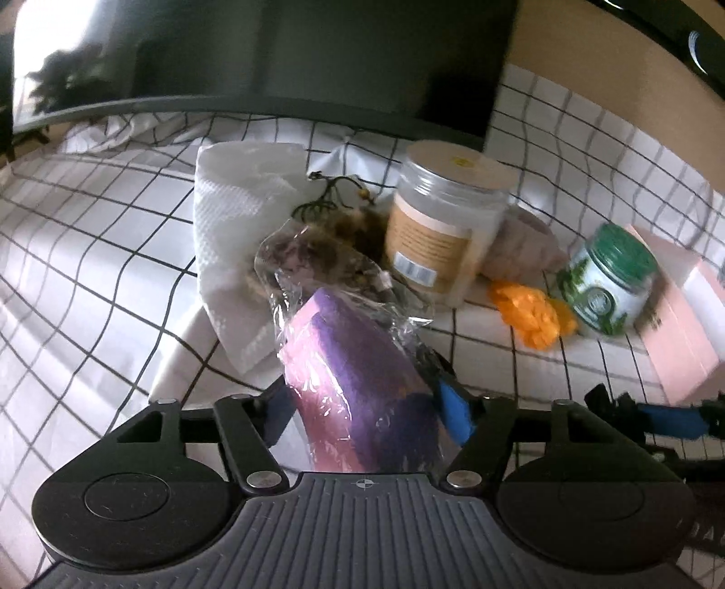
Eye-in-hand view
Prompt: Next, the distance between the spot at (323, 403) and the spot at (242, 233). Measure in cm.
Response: Approximately 13.5 centimetres.

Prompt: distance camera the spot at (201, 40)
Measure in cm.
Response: Estimated at 23.1 centimetres.

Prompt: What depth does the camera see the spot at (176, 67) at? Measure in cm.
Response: That's 25.1 centimetres.

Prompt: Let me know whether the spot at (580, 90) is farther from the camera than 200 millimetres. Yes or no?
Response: yes

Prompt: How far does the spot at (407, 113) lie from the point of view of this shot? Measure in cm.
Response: Its depth is about 25.5 centimetres.

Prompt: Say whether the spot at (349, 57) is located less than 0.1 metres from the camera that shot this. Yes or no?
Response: no

